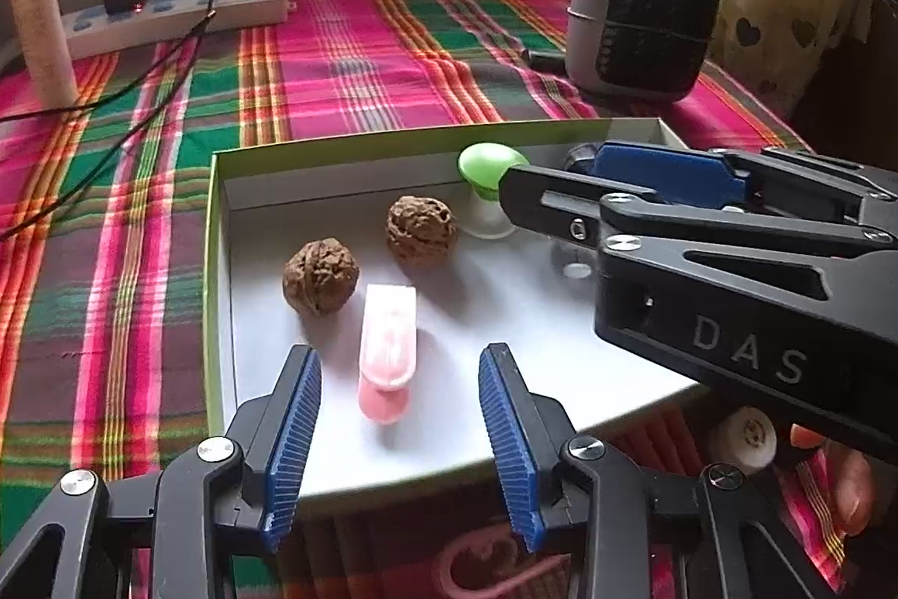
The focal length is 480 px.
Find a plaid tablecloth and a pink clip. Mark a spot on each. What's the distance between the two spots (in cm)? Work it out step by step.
Plaid tablecloth: pixel (36, 329), depth ≈ 16.2 cm
Pink clip: pixel (390, 349), depth ≈ 14.5 cm
Offset across the image ≈ 15.6 cm
Depth offset = 16.2 - 14.5 = 1.7 cm
Straight-line distance = √(offset across the image² + depth offset²) = √(15.6² + 1.7²) = 15.7 cm
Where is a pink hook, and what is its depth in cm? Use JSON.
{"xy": [489, 569], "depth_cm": 11.1}
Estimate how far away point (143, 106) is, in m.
0.281
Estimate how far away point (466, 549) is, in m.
0.113
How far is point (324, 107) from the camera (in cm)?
28.0
